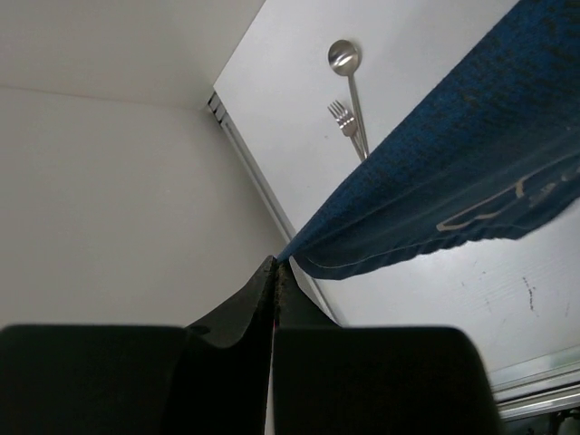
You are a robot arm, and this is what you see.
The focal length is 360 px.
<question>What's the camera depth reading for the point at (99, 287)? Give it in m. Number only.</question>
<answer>0.459</answer>
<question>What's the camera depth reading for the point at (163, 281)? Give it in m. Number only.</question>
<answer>0.517</answer>
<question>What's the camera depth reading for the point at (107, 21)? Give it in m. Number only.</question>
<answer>0.532</answer>
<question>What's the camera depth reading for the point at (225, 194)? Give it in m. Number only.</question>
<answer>0.699</answer>
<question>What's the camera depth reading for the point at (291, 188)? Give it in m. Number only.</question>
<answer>0.648</answer>
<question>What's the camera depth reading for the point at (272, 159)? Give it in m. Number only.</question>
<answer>0.670</answer>
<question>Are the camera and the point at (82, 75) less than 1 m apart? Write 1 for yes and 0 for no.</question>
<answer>1</answer>
